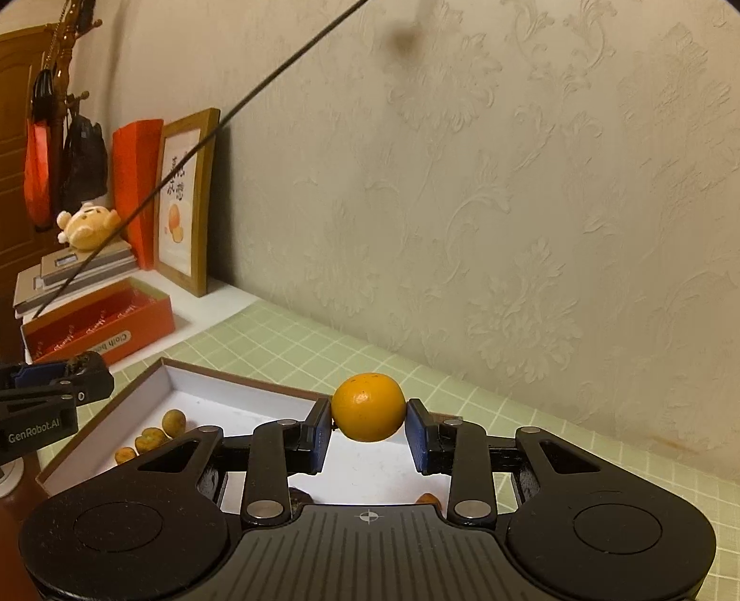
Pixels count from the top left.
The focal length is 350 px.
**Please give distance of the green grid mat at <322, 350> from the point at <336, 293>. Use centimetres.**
10.3 centimetres.

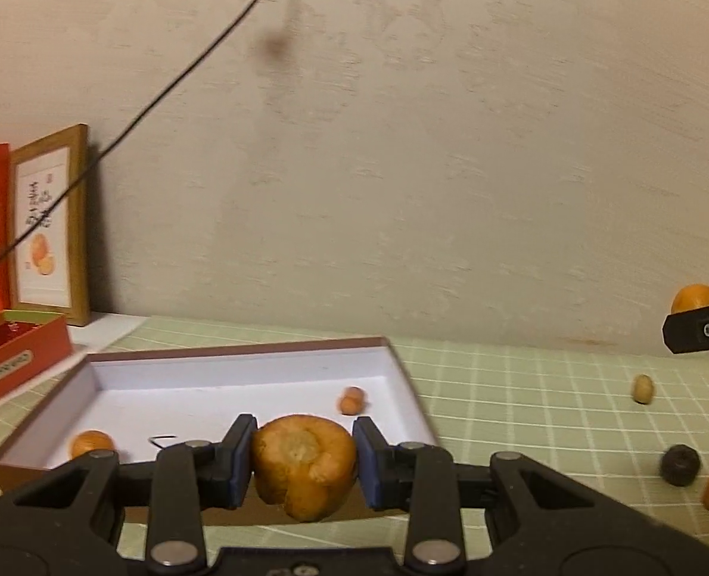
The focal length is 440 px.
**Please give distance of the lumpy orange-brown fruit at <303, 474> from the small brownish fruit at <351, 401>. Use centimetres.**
26.8 centimetres.

